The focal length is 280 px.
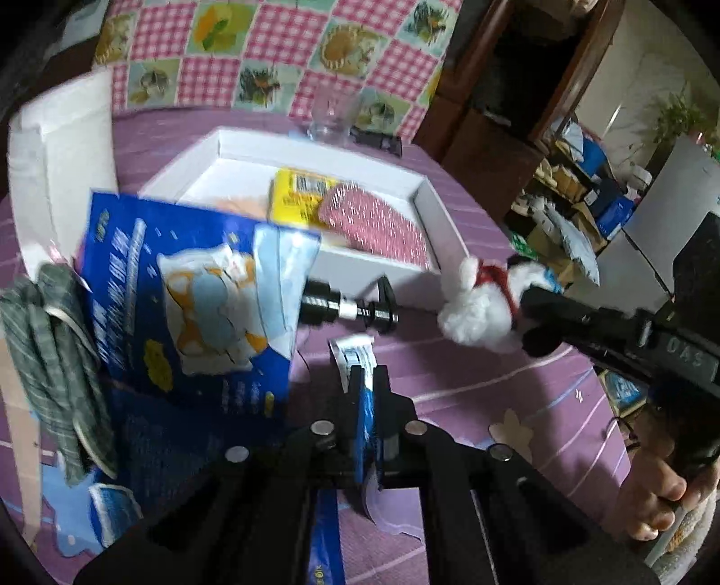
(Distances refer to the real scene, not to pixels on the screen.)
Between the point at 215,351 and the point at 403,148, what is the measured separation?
0.570 meters

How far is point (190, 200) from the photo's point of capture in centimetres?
20.5

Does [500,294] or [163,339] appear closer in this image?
[163,339]

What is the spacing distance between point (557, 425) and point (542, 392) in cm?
3.6

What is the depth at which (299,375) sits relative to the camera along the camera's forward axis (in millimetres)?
148

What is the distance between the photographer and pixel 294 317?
118mm

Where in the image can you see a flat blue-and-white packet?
[360,360]

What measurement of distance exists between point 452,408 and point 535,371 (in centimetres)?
11.6

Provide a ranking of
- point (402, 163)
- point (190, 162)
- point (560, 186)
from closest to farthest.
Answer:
point (190, 162), point (402, 163), point (560, 186)

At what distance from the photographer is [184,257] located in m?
0.096

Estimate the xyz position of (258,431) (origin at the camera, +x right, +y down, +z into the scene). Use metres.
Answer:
(-0.053, 0.064, 0.118)

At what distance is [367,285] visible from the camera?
187mm

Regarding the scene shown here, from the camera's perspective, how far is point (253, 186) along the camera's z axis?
0.817ft

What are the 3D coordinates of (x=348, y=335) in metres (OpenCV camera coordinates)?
(-0.011, 0.022, 0.178)

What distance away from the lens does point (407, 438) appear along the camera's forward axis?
7.6 cm

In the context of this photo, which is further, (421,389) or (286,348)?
(421,389)

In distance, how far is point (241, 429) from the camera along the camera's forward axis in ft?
0.378

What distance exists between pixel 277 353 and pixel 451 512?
0.313 feet
